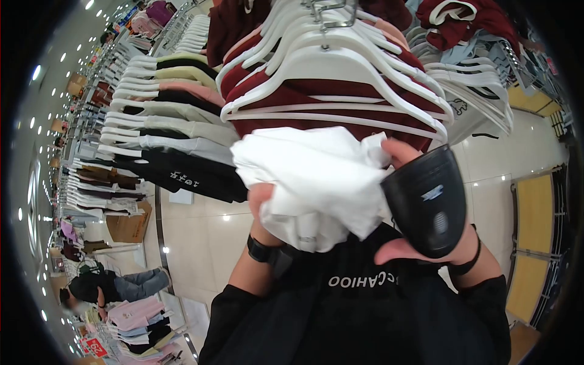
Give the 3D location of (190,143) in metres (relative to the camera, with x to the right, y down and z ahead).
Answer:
(-0.210, -0.087, 0.319)

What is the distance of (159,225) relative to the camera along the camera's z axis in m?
1.70

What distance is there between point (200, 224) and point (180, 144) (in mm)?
1490

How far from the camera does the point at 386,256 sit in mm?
159

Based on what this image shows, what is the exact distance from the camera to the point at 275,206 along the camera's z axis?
21.5 cm

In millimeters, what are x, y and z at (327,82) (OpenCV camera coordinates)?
(39, -132, 206)

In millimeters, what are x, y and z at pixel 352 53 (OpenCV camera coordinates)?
(46, -111, 120)

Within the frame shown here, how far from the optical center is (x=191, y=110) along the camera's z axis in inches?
13.56

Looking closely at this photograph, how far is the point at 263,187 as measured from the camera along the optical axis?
21.9 centimetres

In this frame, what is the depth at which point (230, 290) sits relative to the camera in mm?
322

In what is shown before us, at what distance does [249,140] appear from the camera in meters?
0.21

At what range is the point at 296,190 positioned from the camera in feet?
0.63

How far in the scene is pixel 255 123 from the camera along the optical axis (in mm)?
357
